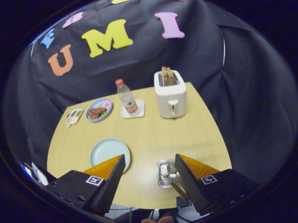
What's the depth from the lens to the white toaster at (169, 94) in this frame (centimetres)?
35.1 cm
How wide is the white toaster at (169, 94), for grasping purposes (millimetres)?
117 mm
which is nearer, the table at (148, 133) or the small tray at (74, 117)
the table
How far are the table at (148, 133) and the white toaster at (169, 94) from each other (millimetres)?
216 mm
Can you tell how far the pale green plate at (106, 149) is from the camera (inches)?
15.9 in
